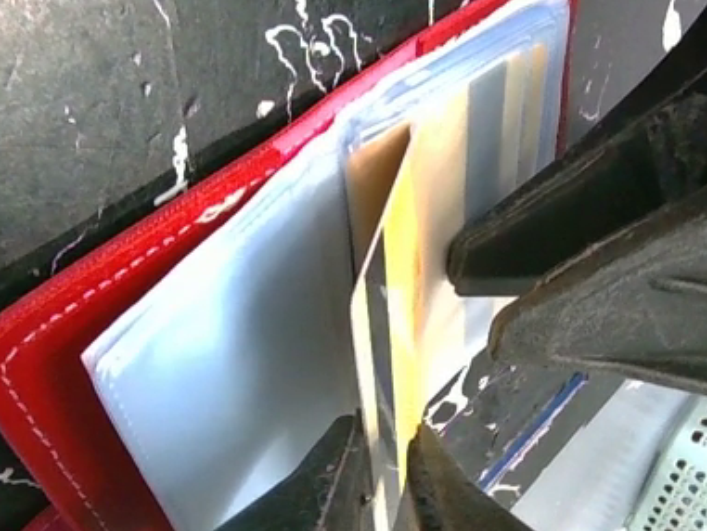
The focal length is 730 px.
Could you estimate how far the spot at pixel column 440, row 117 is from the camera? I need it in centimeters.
approximately 14.9 centimeters
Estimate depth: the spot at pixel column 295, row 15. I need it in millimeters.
approximately 124 millimeters
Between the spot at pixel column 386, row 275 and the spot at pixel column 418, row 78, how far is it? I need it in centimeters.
approximately 3.9 centimeters
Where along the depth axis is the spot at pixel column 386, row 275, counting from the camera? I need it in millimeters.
approximately 137 millimeters
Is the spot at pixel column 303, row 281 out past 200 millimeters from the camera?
no
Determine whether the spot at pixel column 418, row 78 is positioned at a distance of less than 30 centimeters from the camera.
yes
